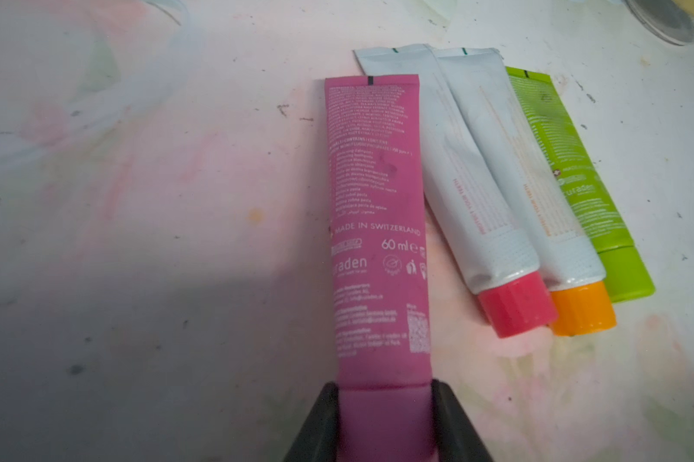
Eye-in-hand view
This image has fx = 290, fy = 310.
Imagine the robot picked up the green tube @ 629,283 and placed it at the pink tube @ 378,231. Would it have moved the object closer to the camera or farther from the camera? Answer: closer
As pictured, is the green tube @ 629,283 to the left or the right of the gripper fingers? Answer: right
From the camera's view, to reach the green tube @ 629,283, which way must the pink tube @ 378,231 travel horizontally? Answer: right
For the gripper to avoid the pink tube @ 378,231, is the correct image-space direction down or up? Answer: down
